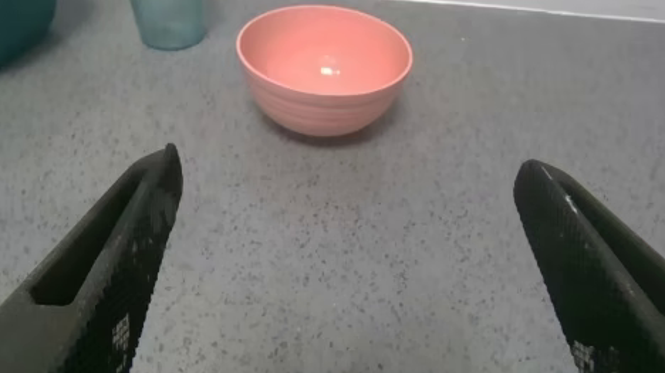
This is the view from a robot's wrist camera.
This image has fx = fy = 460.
Give a pixel on a basin, and its distance along the optical axis in cm. Answer in JSON.
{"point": [0, 19], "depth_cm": 40.2}

How far is the spot at (635, 345) to the spot at (546, 349)? Give it in cm. Answer in JSON.
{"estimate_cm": 23.8}

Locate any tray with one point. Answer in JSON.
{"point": null}

